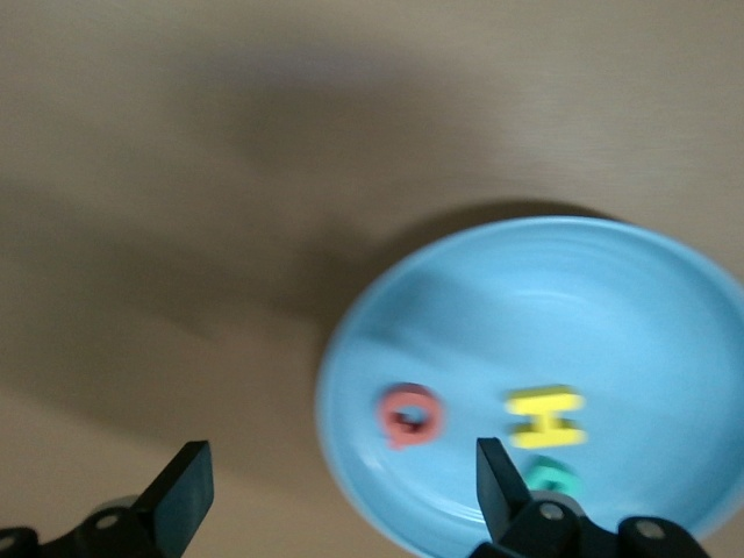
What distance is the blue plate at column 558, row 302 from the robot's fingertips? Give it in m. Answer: About 0.115 metres.
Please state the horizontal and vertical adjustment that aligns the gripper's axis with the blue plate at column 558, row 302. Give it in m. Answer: Right by 0.095 metres; up by 0.045 metres.
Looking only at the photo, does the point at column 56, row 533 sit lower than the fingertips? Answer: Yes.
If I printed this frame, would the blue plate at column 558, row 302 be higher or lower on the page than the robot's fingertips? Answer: Higher.
